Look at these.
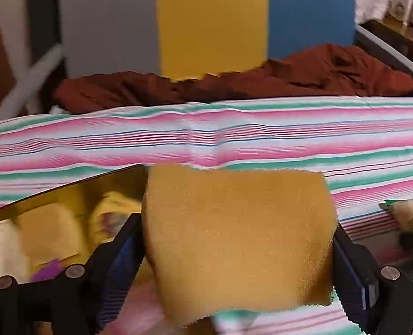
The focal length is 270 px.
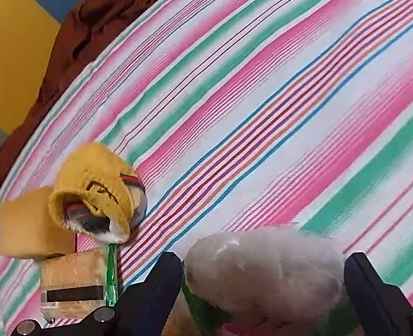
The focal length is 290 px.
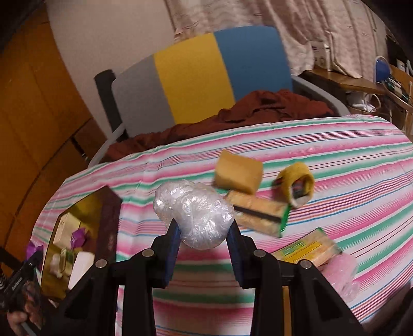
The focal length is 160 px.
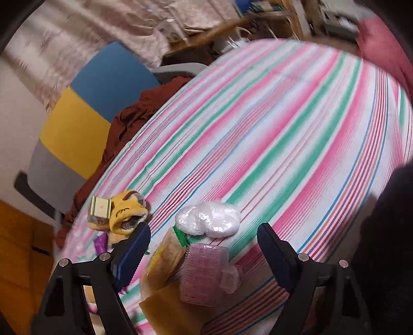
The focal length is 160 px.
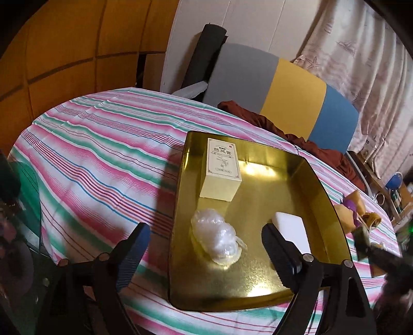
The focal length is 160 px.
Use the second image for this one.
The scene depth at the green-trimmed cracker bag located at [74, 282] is 0.19 m.
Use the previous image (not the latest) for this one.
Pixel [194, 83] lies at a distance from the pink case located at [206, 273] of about 0.42 m.
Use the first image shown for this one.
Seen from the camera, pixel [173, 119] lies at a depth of 0.42 m.
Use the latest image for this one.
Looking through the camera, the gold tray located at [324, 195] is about 0.24 m away.
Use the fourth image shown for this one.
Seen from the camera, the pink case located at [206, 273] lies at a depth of 0.13 m.
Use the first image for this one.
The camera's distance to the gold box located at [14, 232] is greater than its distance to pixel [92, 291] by 0.18 m.
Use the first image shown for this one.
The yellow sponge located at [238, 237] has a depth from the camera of 0.10 m.
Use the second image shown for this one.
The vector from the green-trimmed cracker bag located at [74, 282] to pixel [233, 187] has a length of 0.14 m.
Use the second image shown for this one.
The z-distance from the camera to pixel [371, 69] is 0.15 m.
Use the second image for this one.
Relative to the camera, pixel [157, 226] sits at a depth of 0.19 m.
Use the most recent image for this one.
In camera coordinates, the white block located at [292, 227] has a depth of 0.21 m.
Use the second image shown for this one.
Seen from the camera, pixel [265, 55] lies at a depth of 0.20 m.
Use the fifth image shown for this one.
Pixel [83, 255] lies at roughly 0.14 m from the camera.
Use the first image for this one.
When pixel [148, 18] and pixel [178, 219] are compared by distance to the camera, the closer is pixel [178, 219].
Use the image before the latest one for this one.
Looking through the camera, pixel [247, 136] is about 0.22 m away.
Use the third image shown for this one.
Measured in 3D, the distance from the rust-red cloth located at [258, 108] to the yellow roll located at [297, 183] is 0.40 m.
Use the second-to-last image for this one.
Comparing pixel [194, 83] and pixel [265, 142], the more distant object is pixel [194, 83].
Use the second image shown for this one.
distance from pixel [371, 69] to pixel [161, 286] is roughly 0.17 m
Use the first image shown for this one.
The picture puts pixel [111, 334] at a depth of 0.19 m.
